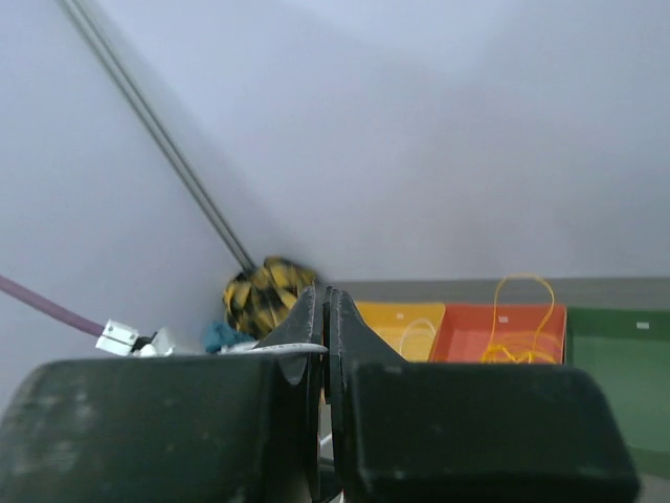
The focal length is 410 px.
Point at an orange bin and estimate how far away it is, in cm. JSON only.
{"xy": [464, 337], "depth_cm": 70.9}
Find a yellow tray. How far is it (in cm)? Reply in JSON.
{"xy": [410, 325], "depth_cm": 76.9}
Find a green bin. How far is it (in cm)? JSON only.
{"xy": [620, 346], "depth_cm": 58.6}
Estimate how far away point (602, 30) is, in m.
0.48
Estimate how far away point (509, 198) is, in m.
0.67
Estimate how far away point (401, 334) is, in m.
0.78
